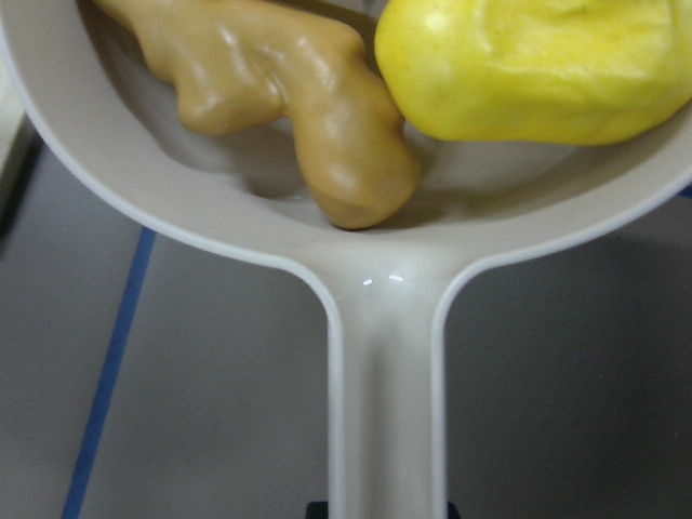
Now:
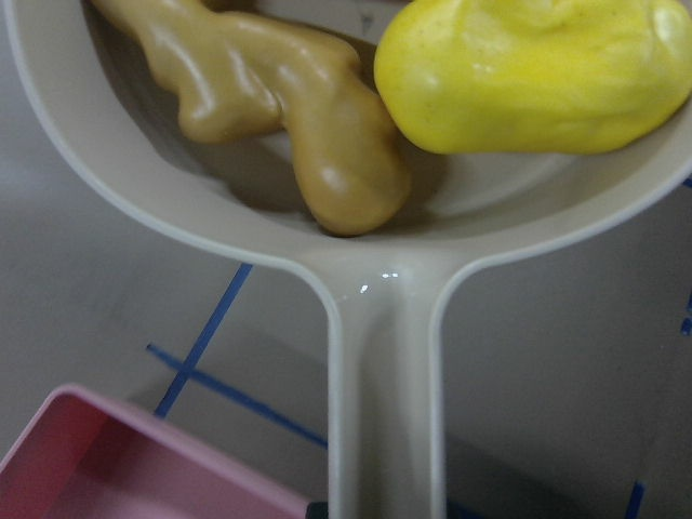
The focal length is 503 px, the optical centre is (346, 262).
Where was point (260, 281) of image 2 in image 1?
out of view
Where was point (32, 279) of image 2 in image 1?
out of view
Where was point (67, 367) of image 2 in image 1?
out of view
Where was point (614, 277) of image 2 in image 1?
[572, 440]
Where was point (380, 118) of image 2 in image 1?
moved
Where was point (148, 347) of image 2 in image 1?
out of view
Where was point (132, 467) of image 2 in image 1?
out of view
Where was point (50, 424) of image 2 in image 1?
out of view
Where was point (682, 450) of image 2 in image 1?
out of view
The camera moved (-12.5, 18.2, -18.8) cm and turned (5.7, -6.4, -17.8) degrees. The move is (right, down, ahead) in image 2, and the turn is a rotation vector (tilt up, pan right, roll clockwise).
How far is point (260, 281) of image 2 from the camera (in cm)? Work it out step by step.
In image 1: out of view, so can't triangulate
Depth by eye ≈ 46.4 cm
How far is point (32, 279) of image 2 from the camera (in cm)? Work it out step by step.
In image 1: out of view, so can't triangulate
Depth by eye ≈ 45.0 cm
